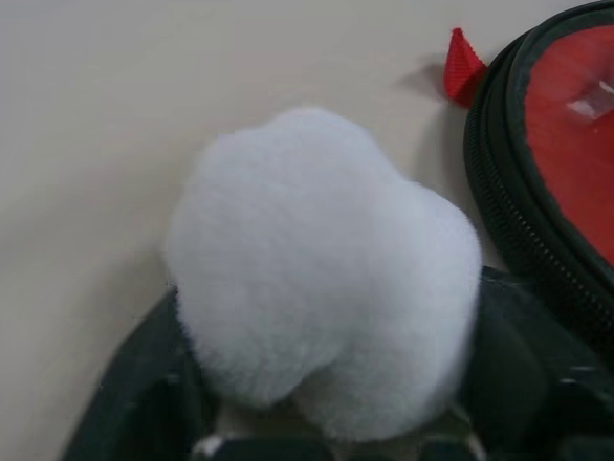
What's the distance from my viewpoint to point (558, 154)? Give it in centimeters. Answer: 12.6 cm
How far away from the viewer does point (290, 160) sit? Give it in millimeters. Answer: 69 mm
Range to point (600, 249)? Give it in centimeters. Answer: 11.1 cm
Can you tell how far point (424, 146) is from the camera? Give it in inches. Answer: 5.9 in
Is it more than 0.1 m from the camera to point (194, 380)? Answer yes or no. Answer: No
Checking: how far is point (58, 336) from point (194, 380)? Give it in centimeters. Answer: 5.4 cm
